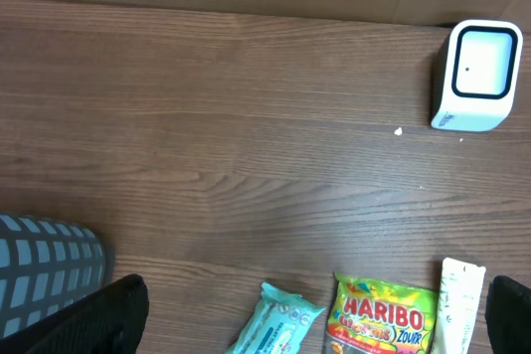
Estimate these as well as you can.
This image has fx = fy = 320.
Q1. Check: the teal packet @ (278, 324) lies to the left of the end effector? Answer yes or no.
A1. Yes

Q2. Check: the white tube @ (462, 274) lies to the left of the end effector? Answer yes or no.
A2. No

Q3. How far is the teal packet @ (278, 324) from the tool's pointing line, up or down, in the wrist camera image in centimetres? Leave out the unit. Positive means up.
A3. -25.7

